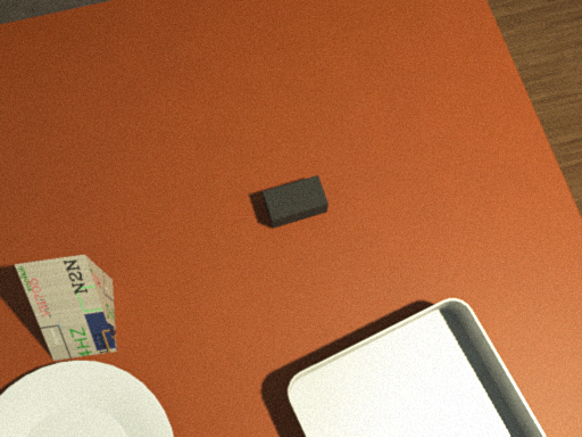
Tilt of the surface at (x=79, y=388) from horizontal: 18°
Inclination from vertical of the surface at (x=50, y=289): 38°
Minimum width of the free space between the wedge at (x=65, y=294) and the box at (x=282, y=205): 198mm
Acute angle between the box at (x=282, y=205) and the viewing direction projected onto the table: 73°
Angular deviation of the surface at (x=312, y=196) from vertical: 90°
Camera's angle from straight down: 19°
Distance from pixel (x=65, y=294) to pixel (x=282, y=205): 258mm
